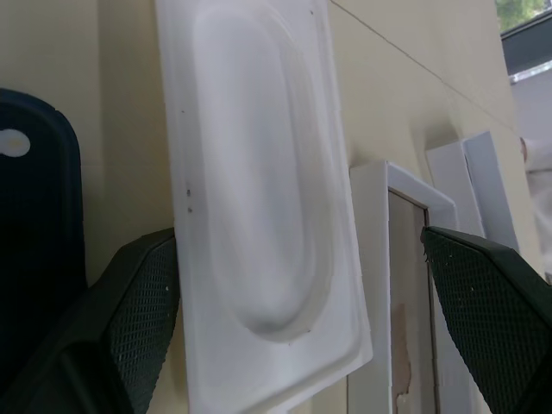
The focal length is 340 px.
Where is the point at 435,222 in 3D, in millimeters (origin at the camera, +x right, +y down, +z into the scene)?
(109, 9, 231)

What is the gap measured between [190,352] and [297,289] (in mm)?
49

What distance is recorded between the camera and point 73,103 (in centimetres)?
8.7

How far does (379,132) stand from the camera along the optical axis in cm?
19.8

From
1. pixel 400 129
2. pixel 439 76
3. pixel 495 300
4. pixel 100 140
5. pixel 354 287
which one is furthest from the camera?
pixel 439 76

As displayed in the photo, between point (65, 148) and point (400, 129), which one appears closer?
point (65, 148)

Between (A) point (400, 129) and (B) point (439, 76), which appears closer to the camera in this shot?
(A) point (400, 129)

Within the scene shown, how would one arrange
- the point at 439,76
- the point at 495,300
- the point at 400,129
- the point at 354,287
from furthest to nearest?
the point at 439,76 > the point at 400,129 > the point at 354,287 > the point at 495,300

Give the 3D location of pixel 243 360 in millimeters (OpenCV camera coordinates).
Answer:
(-9, 42, 94)

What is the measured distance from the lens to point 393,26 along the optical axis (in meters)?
0.239

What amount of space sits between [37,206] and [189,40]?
0.216ft

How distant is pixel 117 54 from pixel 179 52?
0.017 meters

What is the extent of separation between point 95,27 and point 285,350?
11.1 centimetres

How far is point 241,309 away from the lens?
0.102 meters

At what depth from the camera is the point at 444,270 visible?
0.290ft

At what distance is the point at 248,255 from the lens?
0.110 meters

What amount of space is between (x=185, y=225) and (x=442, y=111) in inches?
10.65

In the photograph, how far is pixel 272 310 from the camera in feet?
0.366

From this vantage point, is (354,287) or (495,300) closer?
(495,300)

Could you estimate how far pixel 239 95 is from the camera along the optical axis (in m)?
0.121

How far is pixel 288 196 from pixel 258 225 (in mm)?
20

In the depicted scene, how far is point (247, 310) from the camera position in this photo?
4.08 inches

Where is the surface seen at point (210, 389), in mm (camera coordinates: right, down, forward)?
(-16, 45, 84)
